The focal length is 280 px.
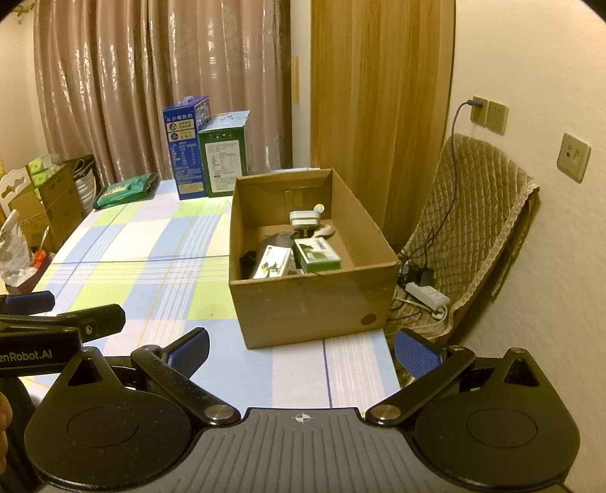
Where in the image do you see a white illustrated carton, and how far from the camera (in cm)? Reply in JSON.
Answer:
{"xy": [273, 262], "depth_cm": 42.3}

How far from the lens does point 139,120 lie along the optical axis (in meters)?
1.38

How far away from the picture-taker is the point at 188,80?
1.32 metres

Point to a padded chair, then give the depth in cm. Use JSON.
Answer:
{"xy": [473, 227], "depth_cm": 70.3}

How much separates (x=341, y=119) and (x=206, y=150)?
0.44m

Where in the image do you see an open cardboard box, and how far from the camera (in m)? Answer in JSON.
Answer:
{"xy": [303, 307], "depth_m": 0.352}

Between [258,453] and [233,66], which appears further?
[233,66]

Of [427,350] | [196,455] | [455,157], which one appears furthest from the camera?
[455,157]

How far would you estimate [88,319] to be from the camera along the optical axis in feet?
0.41

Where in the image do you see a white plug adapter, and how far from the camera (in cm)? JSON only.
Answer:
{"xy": [305, 219], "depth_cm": 58.2}

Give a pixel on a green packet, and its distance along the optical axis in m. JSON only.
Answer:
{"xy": [126, 189], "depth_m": 0.759}

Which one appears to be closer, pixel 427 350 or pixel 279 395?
pixel 427 350

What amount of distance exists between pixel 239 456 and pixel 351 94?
3.104ft

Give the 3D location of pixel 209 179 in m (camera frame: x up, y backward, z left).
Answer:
(0.232, -0.742, 0.260)

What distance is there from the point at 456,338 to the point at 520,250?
1.474 ft

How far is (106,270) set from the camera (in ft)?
1.75

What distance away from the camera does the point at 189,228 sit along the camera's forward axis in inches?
26.00

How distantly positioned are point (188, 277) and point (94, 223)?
478 millimetres

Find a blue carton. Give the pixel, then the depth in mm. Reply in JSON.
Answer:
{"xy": [186, 148], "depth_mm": 681}

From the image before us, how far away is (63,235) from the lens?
108.9 centimetres

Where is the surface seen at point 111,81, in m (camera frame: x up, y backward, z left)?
(1.114, -1.178, 1.173)

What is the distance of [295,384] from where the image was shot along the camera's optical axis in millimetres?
348

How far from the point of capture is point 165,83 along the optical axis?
1289 mm
